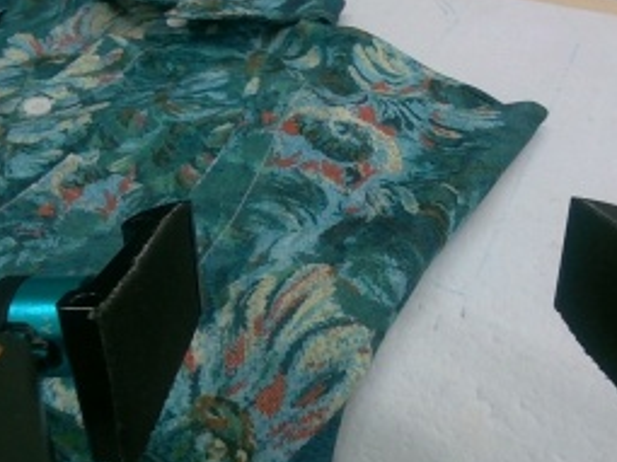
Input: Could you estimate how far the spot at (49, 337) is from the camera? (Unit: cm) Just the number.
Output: 7.6
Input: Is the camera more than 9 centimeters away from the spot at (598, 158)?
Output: yes
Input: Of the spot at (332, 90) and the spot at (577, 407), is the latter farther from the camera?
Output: no
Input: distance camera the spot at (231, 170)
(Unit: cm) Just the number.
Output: 22.0
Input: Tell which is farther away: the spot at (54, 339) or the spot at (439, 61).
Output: spot at (439, 61)
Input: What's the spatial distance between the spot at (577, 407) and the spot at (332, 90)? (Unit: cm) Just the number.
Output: 17.3
